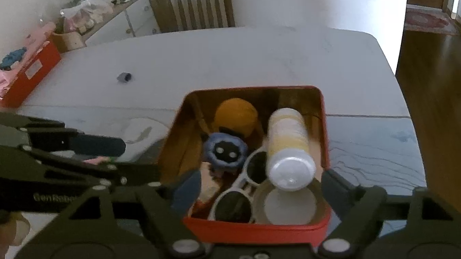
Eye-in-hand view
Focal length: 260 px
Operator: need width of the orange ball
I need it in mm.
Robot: 54
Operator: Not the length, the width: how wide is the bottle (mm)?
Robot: 39
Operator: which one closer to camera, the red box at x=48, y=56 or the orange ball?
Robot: orange ball
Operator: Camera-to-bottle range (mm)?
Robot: 222
